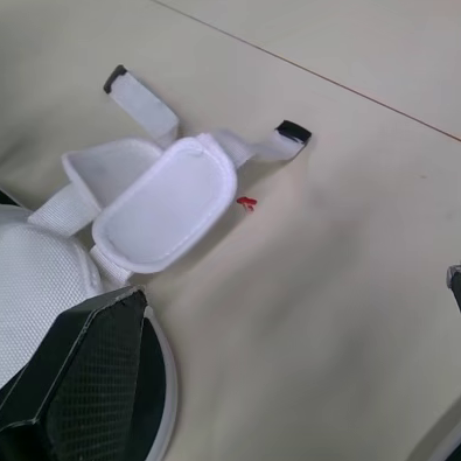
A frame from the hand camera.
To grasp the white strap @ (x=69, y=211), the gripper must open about 2.3 cm.
